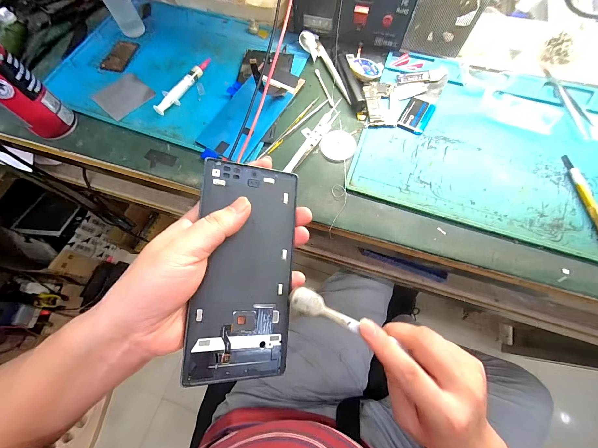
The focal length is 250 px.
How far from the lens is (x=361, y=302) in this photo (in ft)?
1.58

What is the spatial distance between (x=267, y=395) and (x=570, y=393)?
1.25 meters

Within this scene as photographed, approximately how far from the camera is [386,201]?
0.29 meters

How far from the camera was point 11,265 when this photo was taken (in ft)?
3.34

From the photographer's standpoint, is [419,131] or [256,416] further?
[256,416]

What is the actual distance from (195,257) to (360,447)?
13.39 inches

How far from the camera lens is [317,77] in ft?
1.20

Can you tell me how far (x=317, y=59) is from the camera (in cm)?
37.8

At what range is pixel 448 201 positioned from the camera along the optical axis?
0.949 ft

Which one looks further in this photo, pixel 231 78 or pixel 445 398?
pixel 231 78

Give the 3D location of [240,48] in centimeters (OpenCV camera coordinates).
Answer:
(-9.0, -26.9, 38.9)

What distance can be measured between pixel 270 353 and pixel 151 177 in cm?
26.7

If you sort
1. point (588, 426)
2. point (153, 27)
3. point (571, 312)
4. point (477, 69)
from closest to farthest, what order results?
point (571, 312), point (477, 69), point (153, 27), point (588, 426)

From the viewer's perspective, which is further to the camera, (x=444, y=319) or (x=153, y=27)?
(x=444, y=319)

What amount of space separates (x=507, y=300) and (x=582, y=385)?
0.94 metres

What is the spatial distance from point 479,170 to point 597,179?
5.15 inches

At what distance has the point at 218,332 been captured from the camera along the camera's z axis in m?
0.19

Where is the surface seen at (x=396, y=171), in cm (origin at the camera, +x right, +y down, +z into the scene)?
(11.8, -6.4, 30.7)

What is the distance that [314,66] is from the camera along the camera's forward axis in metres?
0.38

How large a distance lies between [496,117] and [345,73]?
0.677ft

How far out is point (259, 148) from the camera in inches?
12.75

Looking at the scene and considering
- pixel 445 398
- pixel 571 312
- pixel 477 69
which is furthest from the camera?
pixel 477 69

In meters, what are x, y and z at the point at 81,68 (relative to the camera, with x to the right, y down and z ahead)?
(-0.325, -0.233, 0.380)
